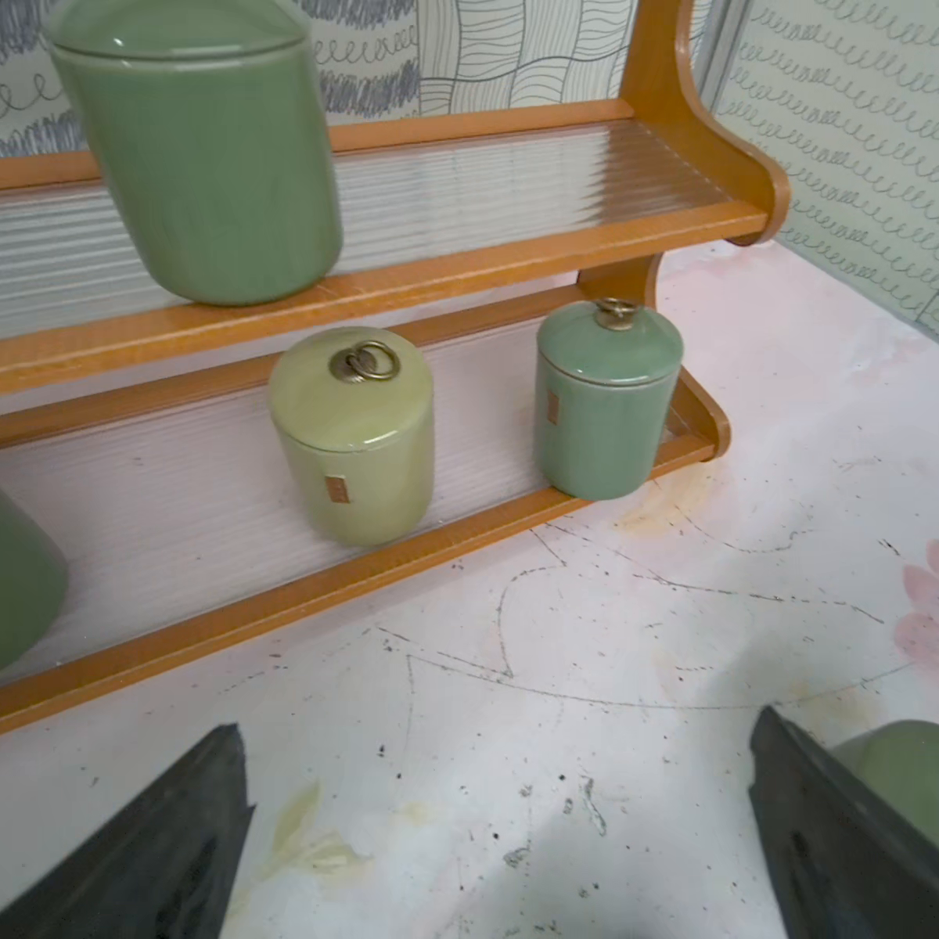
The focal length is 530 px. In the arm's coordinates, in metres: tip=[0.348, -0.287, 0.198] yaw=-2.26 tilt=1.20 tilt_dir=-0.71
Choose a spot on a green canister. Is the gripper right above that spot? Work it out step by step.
Green canister: at (192, 86)
Going straight down, the gripper lands at: (474, 873)
Error right in the picture ≈ -0.088 m
Error up in the picture ≈ 0.140 m
Picture right, in the arm's axes = (cos(yaw), sin(yaw)) = (cos(-2.26), sin(-2.26)) = (-0.636, -0.772)
Picture up, in the arm's axes = (-sin(yaw), cos(yaw)) = (0.772, -0.636)
Move = error right × picture right + error up × picture up = -0.088 × (-0.636, -0.772) + 0.140 × (0.772, -0.636) = (0.164, -0.021) m
Goal = tip + move = (0.348, -0.287) + (0.164, -0.021) = (0.512, -0.308) m
Length of the move = √(0.164² + (-0.021)²) = 0.165 m
Lined up (within 0.02 m)? 0.165 ≥ 0.02, so no
